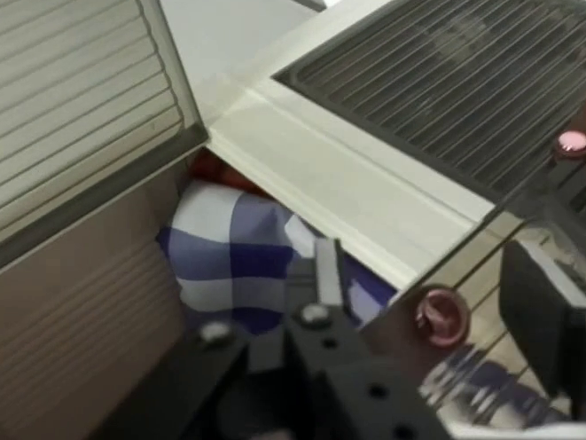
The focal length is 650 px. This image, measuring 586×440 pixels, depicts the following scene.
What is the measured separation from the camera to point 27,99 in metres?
0.351

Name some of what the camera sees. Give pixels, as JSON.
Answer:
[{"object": "door", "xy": [477, 272]}]

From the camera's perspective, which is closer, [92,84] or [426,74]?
[92,84]

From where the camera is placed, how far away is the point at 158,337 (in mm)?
540

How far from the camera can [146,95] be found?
39.5 cm

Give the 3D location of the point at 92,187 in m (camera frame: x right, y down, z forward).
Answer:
(-0.119, -0.019, 0.389)

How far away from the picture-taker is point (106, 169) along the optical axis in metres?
0.393

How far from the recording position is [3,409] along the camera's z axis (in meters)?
0.458

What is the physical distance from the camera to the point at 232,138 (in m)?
0.398

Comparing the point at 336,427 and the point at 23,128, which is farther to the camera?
the point at 23,128

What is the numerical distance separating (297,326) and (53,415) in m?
0.431

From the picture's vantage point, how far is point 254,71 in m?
0.435

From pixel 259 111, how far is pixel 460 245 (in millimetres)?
164

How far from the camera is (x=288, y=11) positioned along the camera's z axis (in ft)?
3.891

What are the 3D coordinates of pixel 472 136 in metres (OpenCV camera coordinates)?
(0.102, -0.048, 0.368)

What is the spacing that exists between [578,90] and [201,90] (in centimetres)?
23.6

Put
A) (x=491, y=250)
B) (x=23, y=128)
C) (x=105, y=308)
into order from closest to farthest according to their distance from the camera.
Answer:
1. (x=491, y=250)
2. (x=23, y=128)
3. (x=105, y=308)

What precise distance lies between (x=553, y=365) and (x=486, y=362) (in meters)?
0.161
